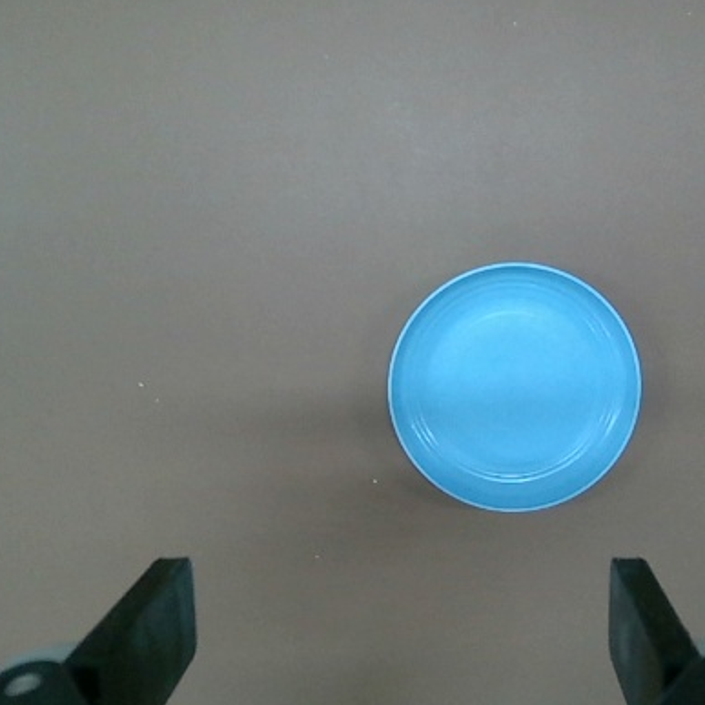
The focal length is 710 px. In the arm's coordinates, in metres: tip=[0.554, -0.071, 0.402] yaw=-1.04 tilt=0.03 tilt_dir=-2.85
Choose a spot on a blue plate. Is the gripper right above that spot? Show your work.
Blue plate: at (512, 367)
Spot straight below the gripper: (439, 328)
Gap right in the picture ≈ 0.058 m
Gap up in the picture ≈ -0.034 m
Picture right, in the arm's axes = (cos(yaw), sin(yaw)) = (cos(-1.04), sin(-1.04)) = (0.506, -0.862)
Picture up, in the arm's axes = (-sin(yaw), cos(yaw)) = (0.862, 0.506)
Move = gap right · picture right + gap up · picture up = 0.058 · (0.506, -0.862) + (-0.034) · (0.862, 0.506) = (0.000, -0.067) m
Goal = tip + move = (0.554, -0.071) + (0.000, -0.067) = (0.554, -0.138) m
Distance to move = √(0.000² + (-0.067)²) = 0.067 m
Lined up (within 0.02 m)? 0.067 ≥ 0.02, so no
